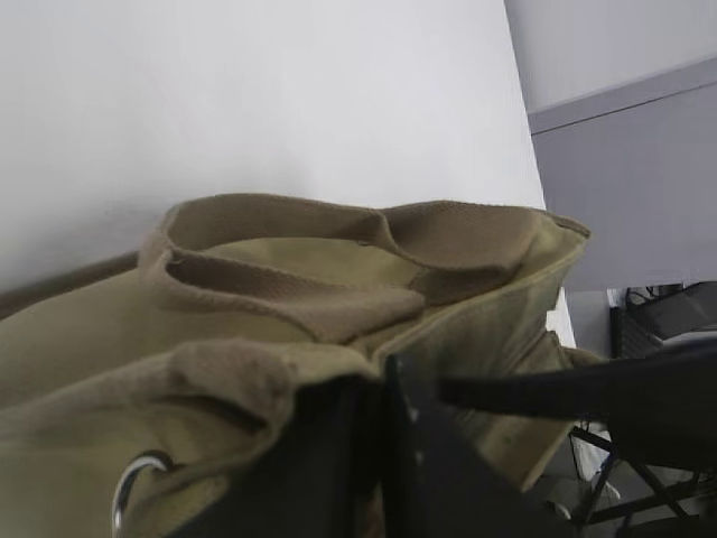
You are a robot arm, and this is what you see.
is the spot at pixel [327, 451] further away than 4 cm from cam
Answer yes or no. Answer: Yes.
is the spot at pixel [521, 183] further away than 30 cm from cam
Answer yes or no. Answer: Yes.
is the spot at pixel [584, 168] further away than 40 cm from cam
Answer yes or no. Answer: Yes.
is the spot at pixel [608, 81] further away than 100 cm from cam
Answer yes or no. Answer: No.
